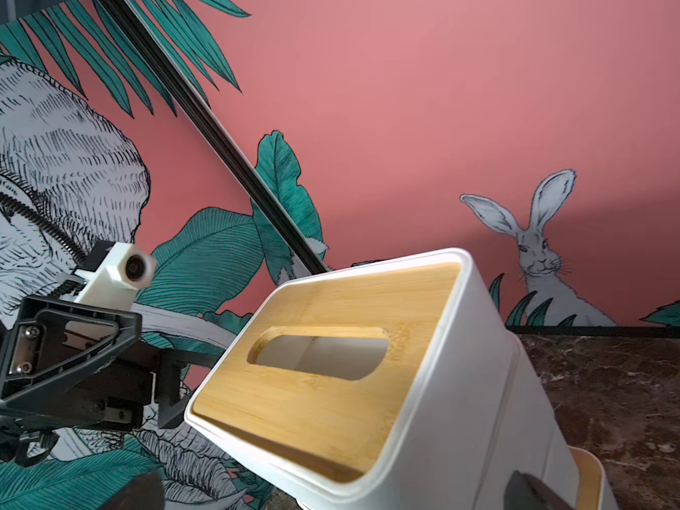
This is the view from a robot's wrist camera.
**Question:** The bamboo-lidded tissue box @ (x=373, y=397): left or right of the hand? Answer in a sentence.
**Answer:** With respect to the fingers, the bamboo-lidded tissue box is located on the right.

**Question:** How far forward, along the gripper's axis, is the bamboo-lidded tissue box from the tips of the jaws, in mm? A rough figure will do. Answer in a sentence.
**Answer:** To be level with the bamboo-lidded tissue box, the gripper must still advance 48 millimetres.

